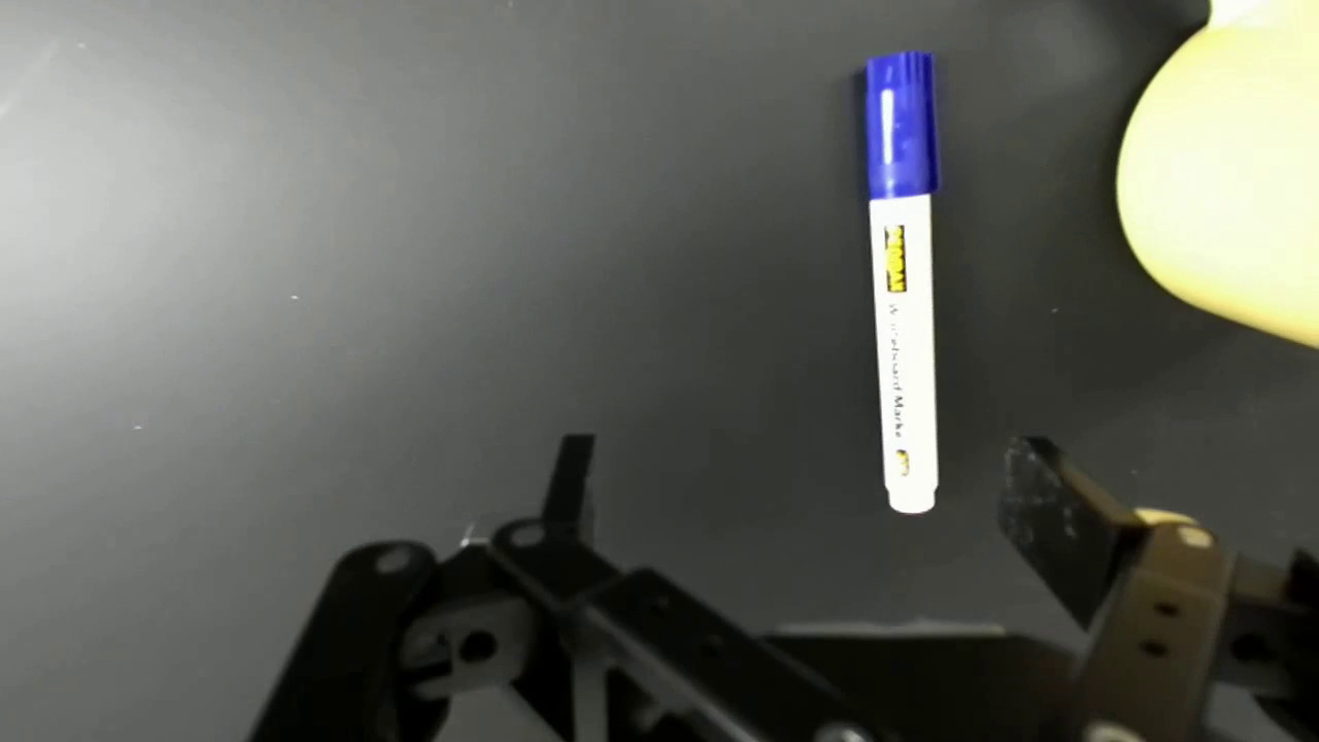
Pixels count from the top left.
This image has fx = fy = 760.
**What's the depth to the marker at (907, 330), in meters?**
0.213 m

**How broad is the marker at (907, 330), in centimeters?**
1.6 cm

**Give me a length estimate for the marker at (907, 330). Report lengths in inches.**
5.1 in

